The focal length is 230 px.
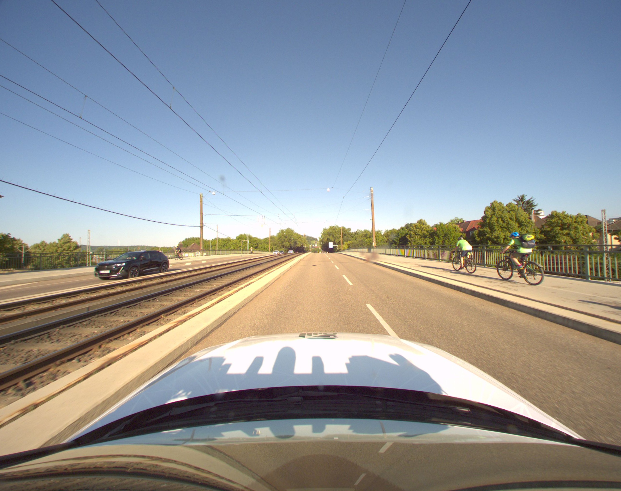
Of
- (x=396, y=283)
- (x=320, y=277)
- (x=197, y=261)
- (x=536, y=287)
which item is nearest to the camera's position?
(x=536, y=287)

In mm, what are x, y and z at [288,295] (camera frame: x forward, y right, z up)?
(7187, -827, -1571)

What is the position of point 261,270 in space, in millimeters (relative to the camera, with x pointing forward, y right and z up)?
(13482, -3104, -1531)

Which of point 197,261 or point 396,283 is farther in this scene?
point 197,261

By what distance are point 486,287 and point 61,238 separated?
377ft

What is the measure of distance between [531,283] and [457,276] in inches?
84.6

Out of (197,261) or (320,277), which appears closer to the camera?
(320,277)

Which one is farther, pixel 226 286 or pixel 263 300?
pixel 226 286

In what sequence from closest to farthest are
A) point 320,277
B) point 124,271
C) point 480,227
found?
1. point 320,277
2. point 124,271
3. point 480,227

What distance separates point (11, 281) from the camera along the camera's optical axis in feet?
39.3

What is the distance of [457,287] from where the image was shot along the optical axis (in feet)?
25.2

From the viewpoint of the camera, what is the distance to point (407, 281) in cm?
940

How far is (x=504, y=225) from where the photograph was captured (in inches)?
2250

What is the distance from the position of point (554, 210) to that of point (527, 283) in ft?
228

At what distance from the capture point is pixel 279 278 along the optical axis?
10.7 meters

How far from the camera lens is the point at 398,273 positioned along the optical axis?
12321 mm

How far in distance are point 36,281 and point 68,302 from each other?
38.3ft

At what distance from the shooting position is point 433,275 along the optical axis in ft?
32.5

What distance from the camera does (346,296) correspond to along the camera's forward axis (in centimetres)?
695

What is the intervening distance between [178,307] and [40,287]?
10726 mm

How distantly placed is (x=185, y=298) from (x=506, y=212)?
7288 cm

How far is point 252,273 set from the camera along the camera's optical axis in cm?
1314

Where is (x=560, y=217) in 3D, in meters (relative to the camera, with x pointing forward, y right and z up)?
(53.81, 56.80, 6.18)
